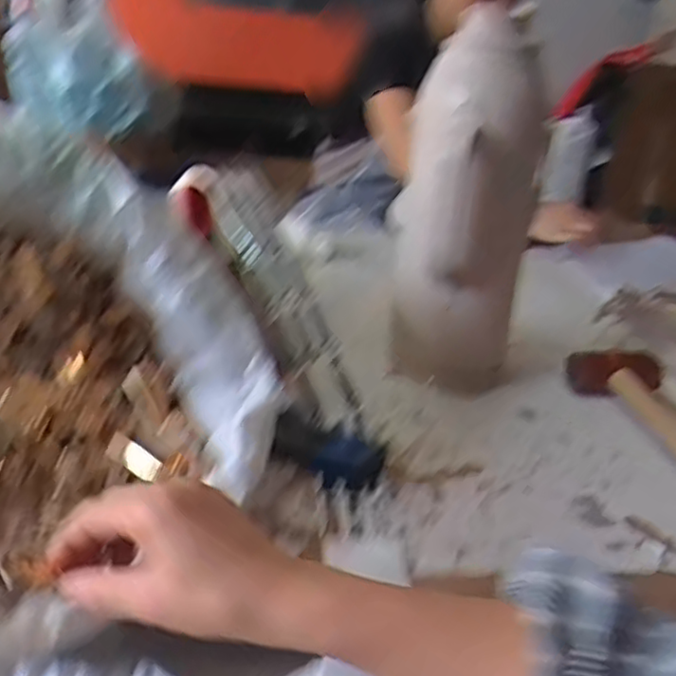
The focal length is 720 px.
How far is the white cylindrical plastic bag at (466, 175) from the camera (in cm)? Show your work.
Edge pixels: (501, 4), (424, 378)
True size ≈ 38.4 cm
Size in the image = √((501 - 424)² + (378 - 4)²) = 382 px
Depth = focal length × true size / size in the image = 720 × 38.4 / 382 = 72.4 cm
